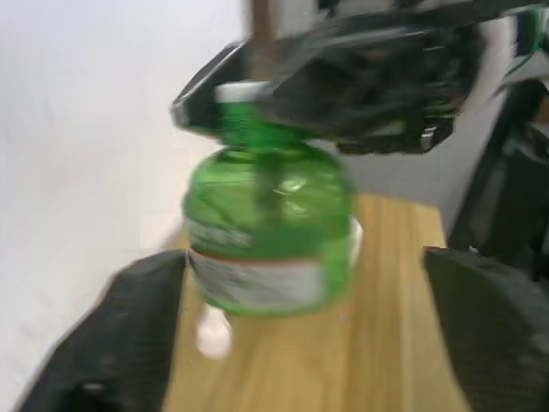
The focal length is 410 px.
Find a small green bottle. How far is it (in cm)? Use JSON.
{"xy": [269, 204], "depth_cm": 9.9}
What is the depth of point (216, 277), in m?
0.104
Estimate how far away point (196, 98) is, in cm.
11.1
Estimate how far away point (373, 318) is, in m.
0.380
